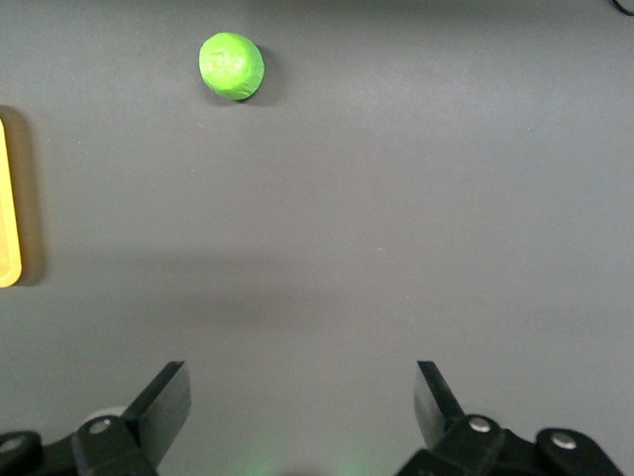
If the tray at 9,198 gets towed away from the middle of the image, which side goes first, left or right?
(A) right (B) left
(B) left
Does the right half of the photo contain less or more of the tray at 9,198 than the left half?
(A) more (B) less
(B) less
